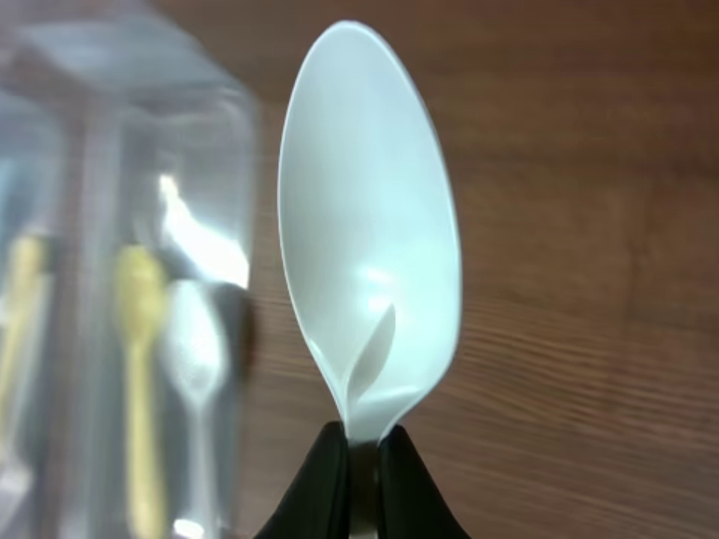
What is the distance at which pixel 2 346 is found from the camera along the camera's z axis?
30.8cm

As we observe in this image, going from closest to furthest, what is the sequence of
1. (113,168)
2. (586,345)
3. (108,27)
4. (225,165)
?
(586,345) → (108,27) → (225,165) → (113,168)

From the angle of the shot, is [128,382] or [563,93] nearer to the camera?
[563,93]

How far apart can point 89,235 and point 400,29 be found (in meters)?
0.217

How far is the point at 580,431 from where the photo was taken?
0.639ft

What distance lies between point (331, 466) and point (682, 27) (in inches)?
8.56

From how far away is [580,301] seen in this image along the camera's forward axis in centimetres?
19.7

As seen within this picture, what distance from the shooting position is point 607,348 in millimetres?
193

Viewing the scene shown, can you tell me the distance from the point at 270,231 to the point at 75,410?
16.9 centimetres

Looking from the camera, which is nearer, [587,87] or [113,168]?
[587,87]

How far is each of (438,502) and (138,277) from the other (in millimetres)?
258

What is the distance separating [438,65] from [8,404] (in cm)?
32.6

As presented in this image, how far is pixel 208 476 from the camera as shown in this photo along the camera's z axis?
0.843ft

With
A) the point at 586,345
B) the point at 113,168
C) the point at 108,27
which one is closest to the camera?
the point at 586,345

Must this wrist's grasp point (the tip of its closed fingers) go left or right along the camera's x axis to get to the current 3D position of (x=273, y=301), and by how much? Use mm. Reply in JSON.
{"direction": "left", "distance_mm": 44}

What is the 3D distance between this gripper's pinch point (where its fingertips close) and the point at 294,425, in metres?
0.155

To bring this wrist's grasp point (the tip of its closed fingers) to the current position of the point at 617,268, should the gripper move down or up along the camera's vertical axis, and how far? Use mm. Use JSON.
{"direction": "up", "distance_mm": 35}

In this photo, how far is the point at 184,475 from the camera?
262 mm

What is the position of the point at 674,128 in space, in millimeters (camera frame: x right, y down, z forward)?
(125, -56, 189)

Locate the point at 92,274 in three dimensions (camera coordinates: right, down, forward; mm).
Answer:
(-161, 3, 294)

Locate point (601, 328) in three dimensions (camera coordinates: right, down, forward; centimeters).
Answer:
(9.8, 2.4, 19.4)

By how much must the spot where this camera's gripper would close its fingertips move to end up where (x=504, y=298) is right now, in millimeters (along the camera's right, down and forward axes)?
(62, -22, 114)

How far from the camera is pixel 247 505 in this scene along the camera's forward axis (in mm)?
248

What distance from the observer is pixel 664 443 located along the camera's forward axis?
0.603 ft

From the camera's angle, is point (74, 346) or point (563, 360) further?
point (74, 346)

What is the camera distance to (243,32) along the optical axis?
0.266 metres

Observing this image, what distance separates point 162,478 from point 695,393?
0.260 metres
